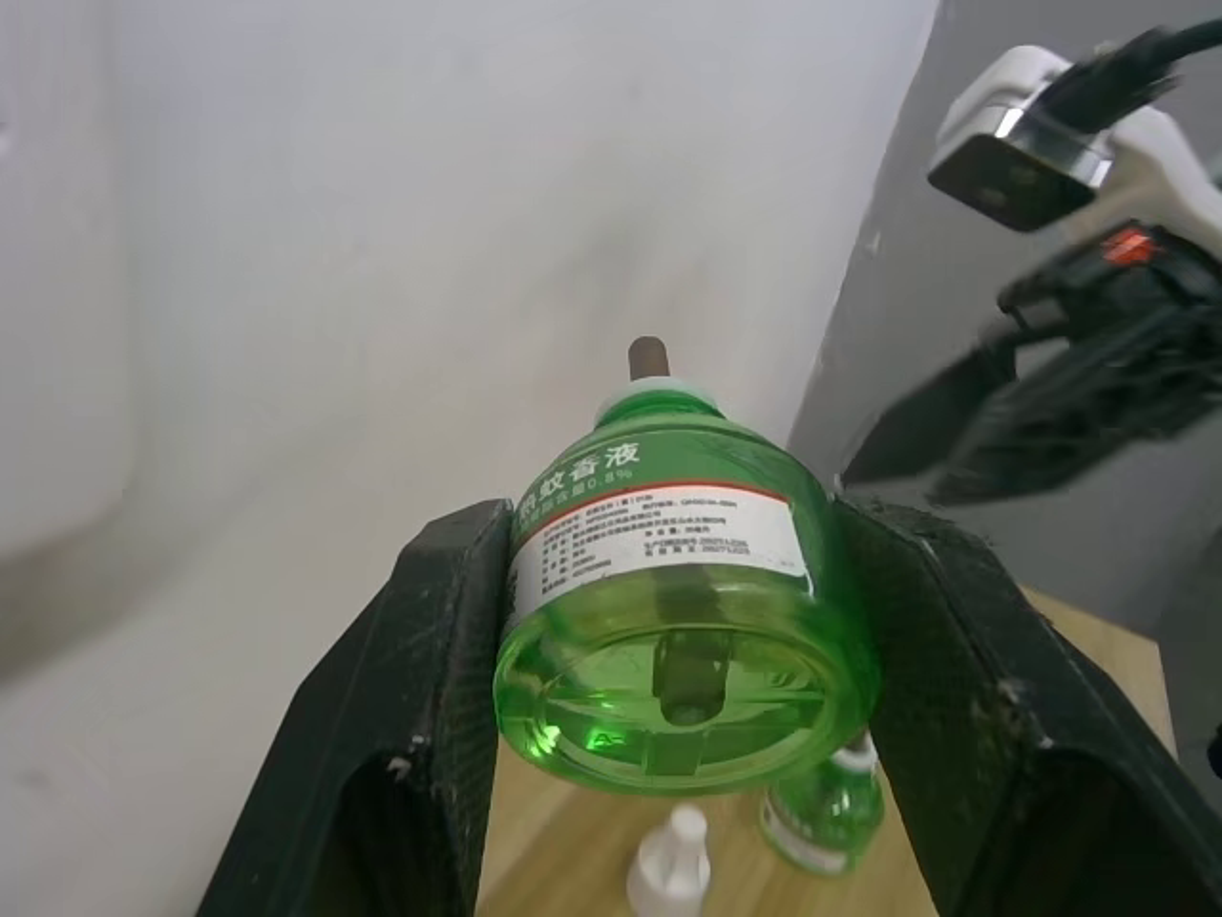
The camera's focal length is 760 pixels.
need width of the green bottle seen at [684, 648]
Round it. Reply in plain English.

Around 0.05 metres, I'd say.

Which has the larger depth value, the small white cap seen at [669, 877] or the green bottle seen at [684, 648]? Reply in plain English.

My answer is the small white cap.

